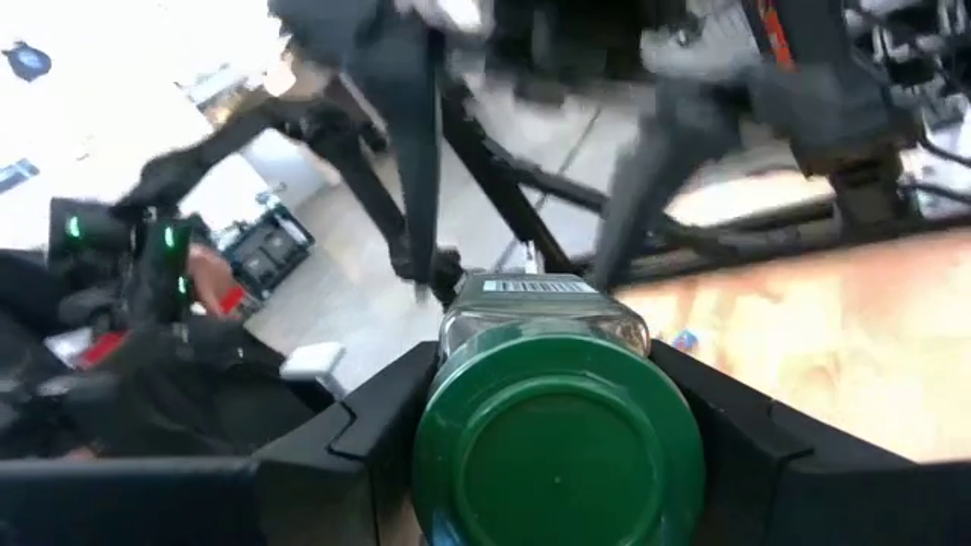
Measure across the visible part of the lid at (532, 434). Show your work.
True size ≈ 4.1 cm
Edge pixels: (416, 434), (698, 434)
Size in pixels = 698 - 416 = 282 px
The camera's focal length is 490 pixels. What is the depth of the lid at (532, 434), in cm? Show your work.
Depth = focal length · true size / size in pixels = 490 · 4.1 / 282 = 7.1 cm
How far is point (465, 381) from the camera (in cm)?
7.2
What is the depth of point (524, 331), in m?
0.079
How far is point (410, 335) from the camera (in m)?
2.834
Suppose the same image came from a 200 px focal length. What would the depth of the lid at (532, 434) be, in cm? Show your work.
Depth = focal length · true size / size in pixels = 200 · 4.1 / 282 = 2.9 cm
